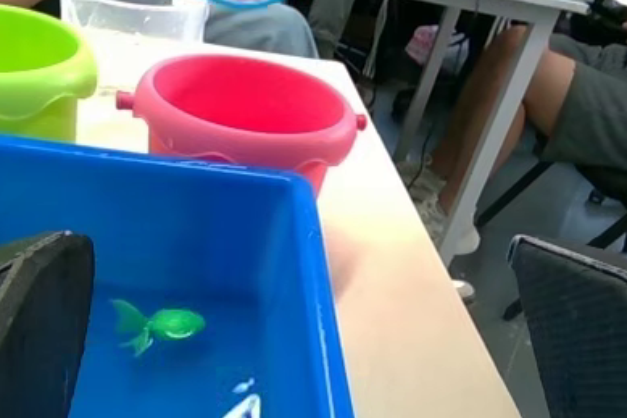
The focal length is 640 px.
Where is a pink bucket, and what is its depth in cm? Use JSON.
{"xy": [232, 110], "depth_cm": 38.6}
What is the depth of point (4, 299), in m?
0.07
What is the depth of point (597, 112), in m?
1.26
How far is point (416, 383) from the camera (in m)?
0.32
